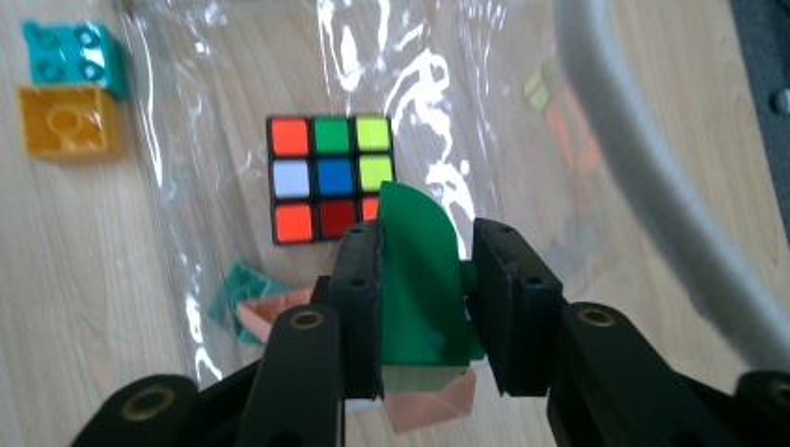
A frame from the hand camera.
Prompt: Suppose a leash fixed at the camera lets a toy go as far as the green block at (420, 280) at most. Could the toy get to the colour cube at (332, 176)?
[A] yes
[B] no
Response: [B]

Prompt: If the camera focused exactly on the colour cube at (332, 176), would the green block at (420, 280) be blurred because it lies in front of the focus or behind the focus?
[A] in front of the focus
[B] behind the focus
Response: [A]

